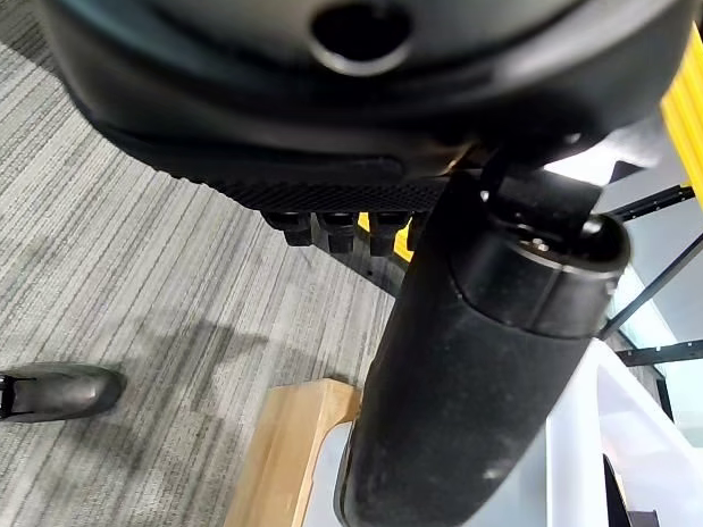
1. If I'm looking through this camera, how far away is pixel column 314, row 474 (meters)? Format: JSON
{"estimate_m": 0.409}
2. How far into the scene is pixel column 100, row 307, counting from the camera (meters)? Format: JSON
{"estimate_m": 0.511}
3. Estimate the distance from the camera to pixel column 13, row 306. Answer in meters. Format: JSON
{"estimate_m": 0.464}
4. If you stretched a string from pixel column 84, row 349 straight to pixel column 274, row 498, how long would it be (meters)? Format: JSON
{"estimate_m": 0.326}
